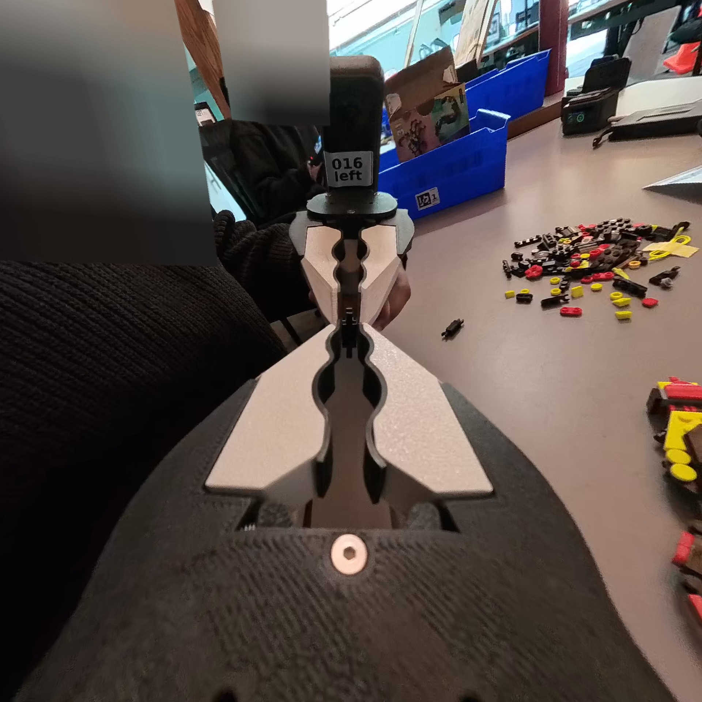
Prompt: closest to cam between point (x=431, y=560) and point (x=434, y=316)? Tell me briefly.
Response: Point (x=431, y=560) is closer.

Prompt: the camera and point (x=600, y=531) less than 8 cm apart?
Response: No

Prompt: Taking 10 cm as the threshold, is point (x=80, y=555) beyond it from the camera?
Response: Yes

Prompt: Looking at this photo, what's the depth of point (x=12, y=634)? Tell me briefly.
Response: The camera is 13.6 cm from point (x=12, y=634).

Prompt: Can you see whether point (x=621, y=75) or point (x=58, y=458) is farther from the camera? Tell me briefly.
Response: Point (x=621, y=75) is more distant.

